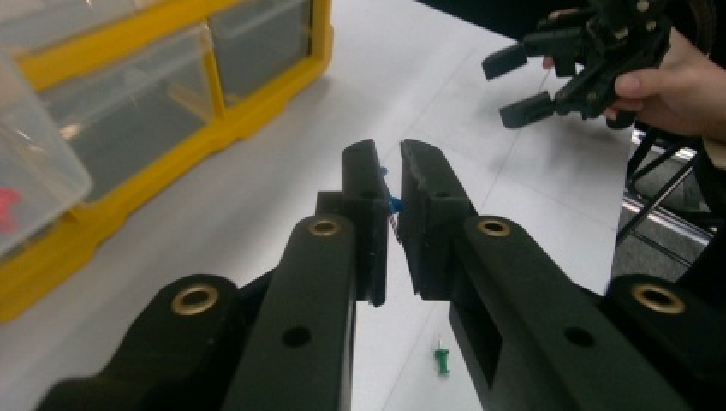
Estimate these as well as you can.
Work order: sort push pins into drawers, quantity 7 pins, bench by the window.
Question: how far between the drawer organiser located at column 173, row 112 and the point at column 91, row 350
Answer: About 15.4cm, straight-line.

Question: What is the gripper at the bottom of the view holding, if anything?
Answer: It is holding a small blue object with a thin metal part, which looks like a push pin.

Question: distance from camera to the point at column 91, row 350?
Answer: Somewhere near 20.6cm.

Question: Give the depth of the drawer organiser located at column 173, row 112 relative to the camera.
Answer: Somewhere near 25.4cm.

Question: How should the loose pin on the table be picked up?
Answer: By its plastic head, avoiding the sharp point.

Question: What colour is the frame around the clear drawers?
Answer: The frame is yellow.

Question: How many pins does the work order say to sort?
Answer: 7 pins

